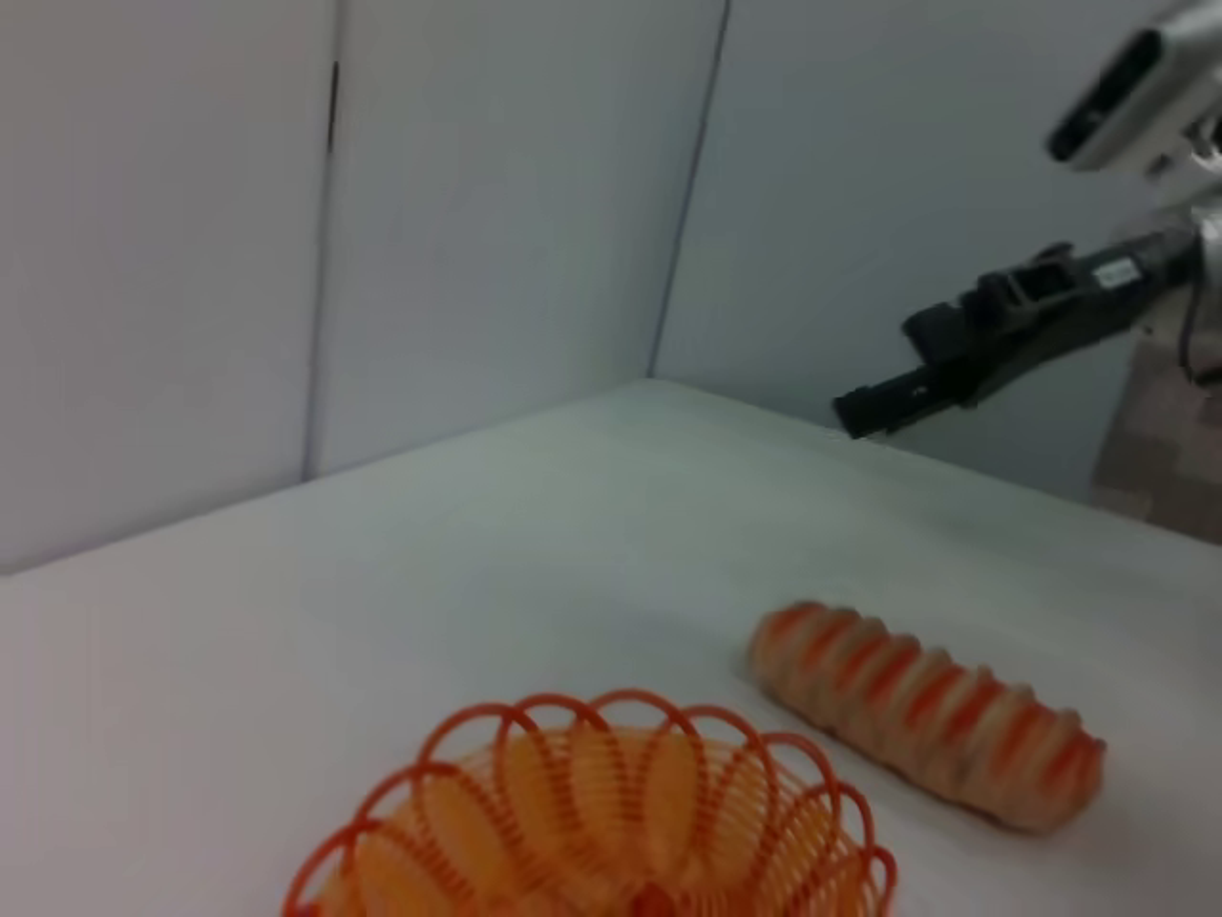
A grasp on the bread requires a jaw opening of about 5.1 cm.
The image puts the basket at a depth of 36.7 cm.
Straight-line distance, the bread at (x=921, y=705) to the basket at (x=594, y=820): 14.3 cm.
